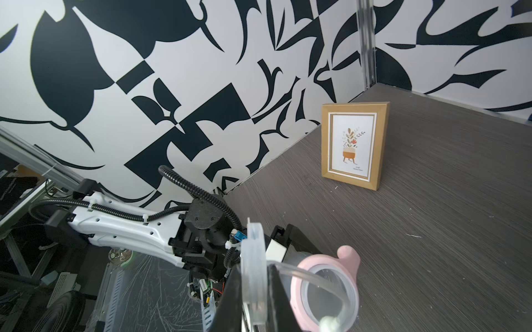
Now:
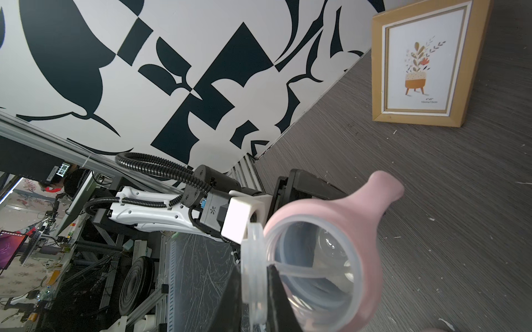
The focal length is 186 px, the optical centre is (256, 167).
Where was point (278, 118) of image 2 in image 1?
[249, 160]
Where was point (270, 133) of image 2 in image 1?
[241, 172]
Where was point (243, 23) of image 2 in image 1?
[230, 83]
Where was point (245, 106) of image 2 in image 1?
[222, 146]
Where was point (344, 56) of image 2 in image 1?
[305, 122]
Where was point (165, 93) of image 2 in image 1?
[151, 122]
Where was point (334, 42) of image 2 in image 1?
[298, 111]
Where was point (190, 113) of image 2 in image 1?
[171, 143]
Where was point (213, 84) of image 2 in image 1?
[197, 123]
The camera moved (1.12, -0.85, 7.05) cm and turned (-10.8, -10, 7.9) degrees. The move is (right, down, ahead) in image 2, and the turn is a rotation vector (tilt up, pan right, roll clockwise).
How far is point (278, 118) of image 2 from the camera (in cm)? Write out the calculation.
In image 1: (249, 160)
Lens distortion: small
With the camera's turn undone = (249, 160) rotated by (10.8, 10, -7.9) degrees = (278, 123)
Shift in y = 123 - 118 = 5 px, too small to triangulate
Depth by eye ≈ 67.3 cm
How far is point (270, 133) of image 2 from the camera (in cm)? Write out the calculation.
In image 1: (241, 172)
Lens distortion: small
With the camera's turn undone = (241, 172) rotated by (10.8, 10, -7.9) degrees = (272, 136)
Shift in y = 136 - 133 = 3 px, too small to triangulate
Depth by eye ≈ 70.5 cm
